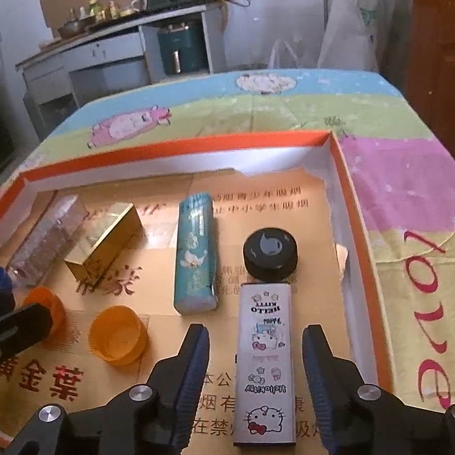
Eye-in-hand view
Looking at this image, is the white Hello Kitty box at (x=265, y=388) too wide for a gripper whose fingers open to 10 mm?
=> Yes
On screen, must the black cap at (x=270, y=248) move down or up to reach the white Hello Kitty box at (x=265, y=388)?
=> down
